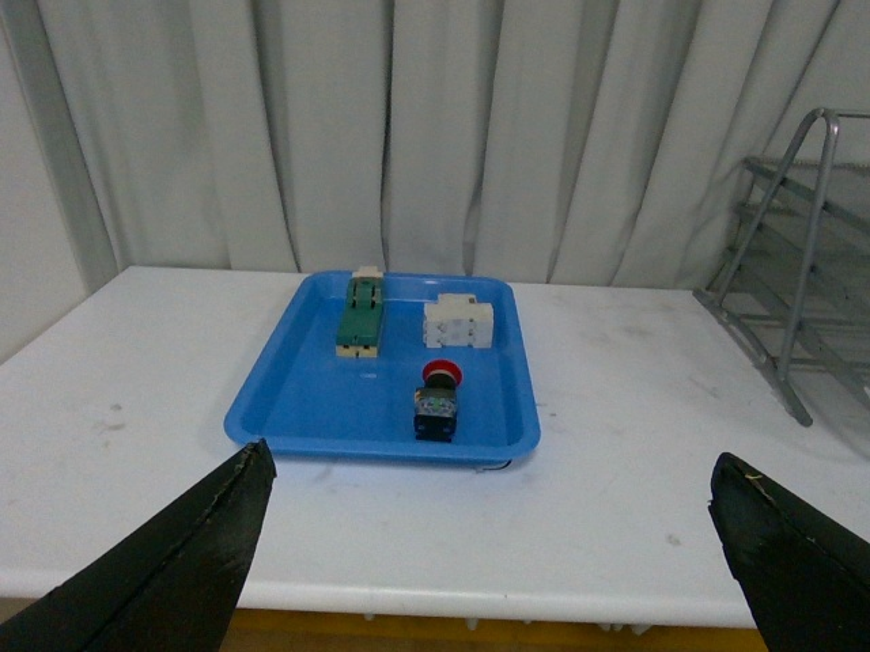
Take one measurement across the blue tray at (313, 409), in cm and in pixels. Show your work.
Real size ~ 26.0 cm
Opposite edges: (258, 358), (528, 375)
Size in pixels = sqrt((528 - 258)**2 + (375 - 358)**2) = 271 px
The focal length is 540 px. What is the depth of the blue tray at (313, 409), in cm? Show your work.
Depth = focal length * real size / size in pixels = 540 * 26.0 / 271 = 51.8 cm
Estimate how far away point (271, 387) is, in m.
0.51
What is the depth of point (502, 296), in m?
0.66
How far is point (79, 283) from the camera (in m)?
0.68
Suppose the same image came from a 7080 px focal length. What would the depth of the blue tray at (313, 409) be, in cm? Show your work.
Depth = focal length * real size / size in pixels = 7080 * 26.0 / 271 = 679.3 cm
